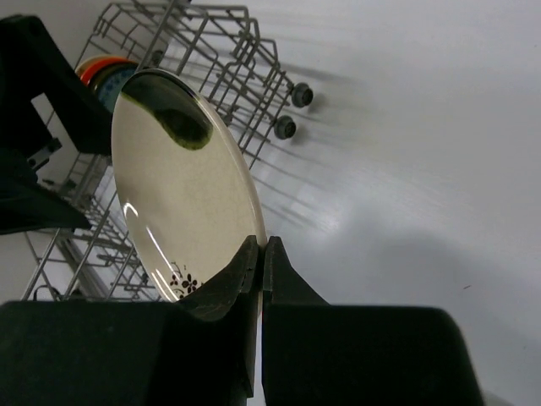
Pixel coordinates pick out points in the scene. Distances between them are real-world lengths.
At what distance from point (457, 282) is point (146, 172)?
318mm

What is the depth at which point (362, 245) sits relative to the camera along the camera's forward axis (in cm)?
40.6

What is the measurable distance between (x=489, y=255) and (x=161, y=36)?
0.801 m

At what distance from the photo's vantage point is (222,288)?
86 millimetres

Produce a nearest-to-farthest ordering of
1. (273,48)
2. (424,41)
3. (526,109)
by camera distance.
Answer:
(526,109)
(424,41)
(273,48)

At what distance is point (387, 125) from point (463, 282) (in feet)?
0.678

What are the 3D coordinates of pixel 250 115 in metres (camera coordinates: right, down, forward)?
(-0.046, -0.143, 0.559)

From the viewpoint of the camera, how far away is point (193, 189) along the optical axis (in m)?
0.179

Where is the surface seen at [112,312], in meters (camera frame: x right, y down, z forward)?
(-0.017, 0.011, 0.033)

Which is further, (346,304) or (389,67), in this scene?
(389,67)

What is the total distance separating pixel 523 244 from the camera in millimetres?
320

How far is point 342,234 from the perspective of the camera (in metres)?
0.423

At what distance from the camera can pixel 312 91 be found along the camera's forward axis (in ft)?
1.573

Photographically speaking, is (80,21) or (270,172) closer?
(270,172)

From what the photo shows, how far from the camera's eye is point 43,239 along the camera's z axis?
0.808 meters

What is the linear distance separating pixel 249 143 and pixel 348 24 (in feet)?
0.774

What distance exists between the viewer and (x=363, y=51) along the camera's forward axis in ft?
1.553
